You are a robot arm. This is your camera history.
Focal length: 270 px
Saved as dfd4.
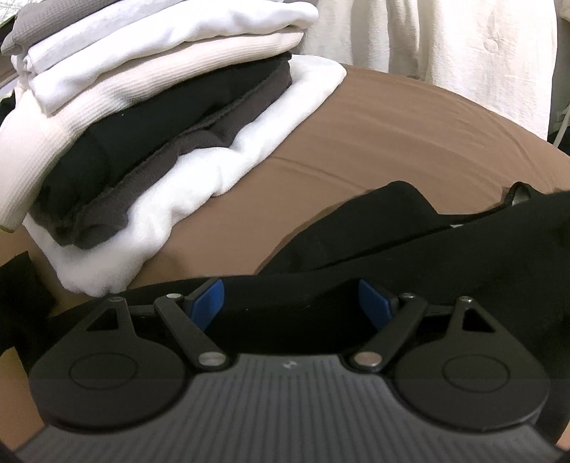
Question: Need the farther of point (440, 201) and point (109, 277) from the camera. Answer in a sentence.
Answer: I'd go with point (440, 201).

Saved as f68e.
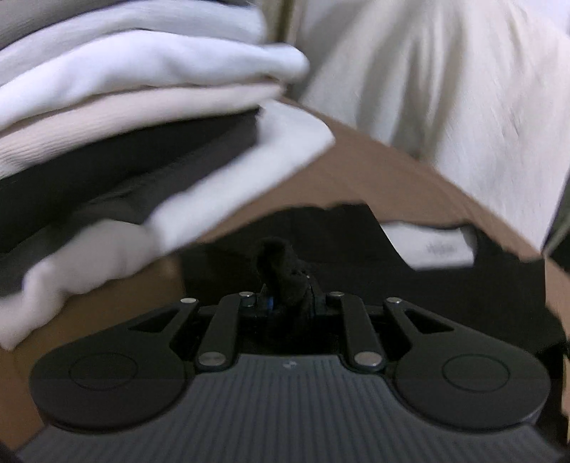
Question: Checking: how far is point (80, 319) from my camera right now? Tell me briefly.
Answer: Somewhere near 6.2 in.

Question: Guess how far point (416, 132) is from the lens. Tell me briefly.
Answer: Estimated at 24.2 in.

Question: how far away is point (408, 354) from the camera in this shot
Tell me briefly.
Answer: About 2.4 in from the camera.

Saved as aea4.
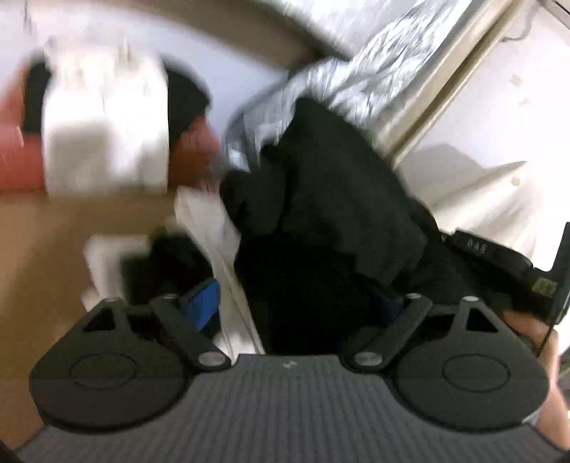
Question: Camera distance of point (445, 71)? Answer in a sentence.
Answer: I'd estimate 32.8 in.

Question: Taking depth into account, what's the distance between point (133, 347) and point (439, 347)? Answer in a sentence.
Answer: The distance is about 3.4 in.

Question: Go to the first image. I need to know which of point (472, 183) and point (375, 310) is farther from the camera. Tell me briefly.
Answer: Probably point (472, 183).

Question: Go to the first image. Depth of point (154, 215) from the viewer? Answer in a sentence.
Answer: The depth is 7.9 in.

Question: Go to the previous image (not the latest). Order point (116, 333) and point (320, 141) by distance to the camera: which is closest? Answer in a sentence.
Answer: Point (116, 333) is nearer the lens.

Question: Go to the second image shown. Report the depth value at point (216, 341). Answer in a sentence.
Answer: It's 2.8 in away.

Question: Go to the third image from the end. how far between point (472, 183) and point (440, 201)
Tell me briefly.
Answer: About 2.5 in.

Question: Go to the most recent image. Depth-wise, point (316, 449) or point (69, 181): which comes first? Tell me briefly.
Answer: Point (316, 449), by the look of it.

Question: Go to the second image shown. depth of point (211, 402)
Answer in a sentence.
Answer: I'd say 1.9 in.

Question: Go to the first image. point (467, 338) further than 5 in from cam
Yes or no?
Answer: no

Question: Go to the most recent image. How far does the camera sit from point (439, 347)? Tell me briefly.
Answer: Maybe 2.4 in.

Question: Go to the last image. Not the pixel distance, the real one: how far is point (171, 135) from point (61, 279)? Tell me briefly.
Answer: Estimated: 11.6 in.

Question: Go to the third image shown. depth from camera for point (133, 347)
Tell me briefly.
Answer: Roughly 2.4 in from the viewpoint.

